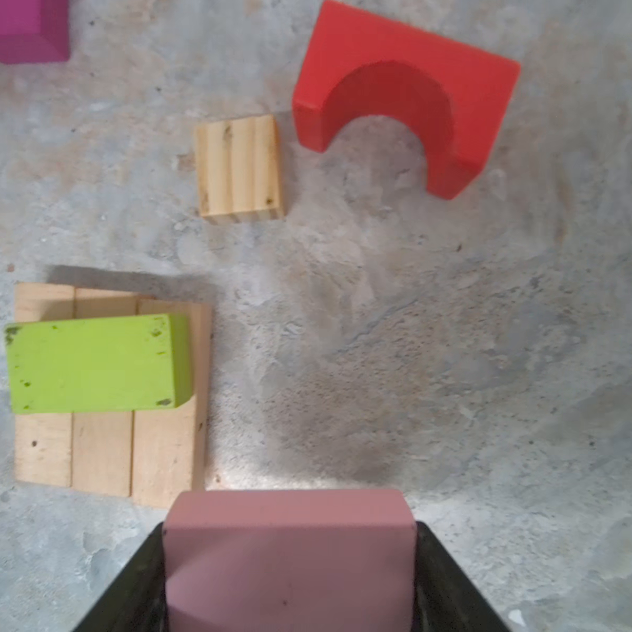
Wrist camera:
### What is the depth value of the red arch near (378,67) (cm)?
I'd estimate 11 cm.

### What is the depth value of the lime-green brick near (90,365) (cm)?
I'd estimate 12 cm.

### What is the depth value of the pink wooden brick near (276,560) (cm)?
I'd estimate 8 cm.

